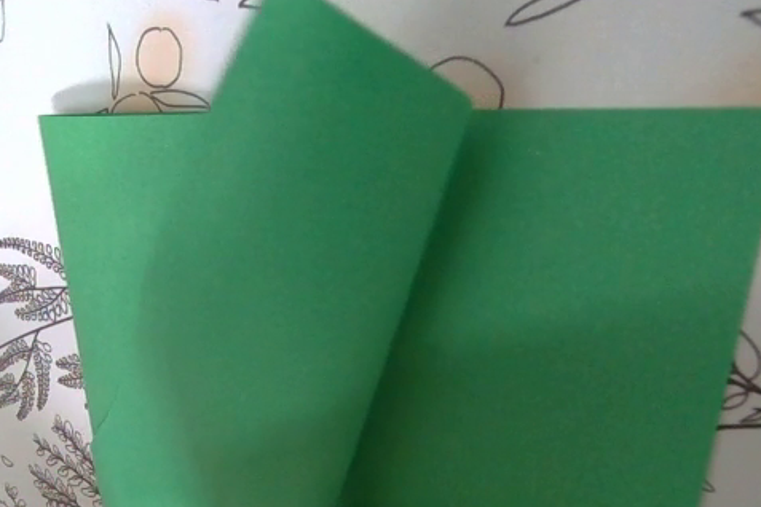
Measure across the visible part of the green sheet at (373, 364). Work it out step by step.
Actual size ≈ 9.4 cm
Edge pixels: (72, 294), (710, 444)
Size in pixels = √((710 − 72)² + (444 − 294)²) = 655 px
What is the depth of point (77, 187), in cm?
10.0
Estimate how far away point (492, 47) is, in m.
0.06
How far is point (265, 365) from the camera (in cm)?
8.4
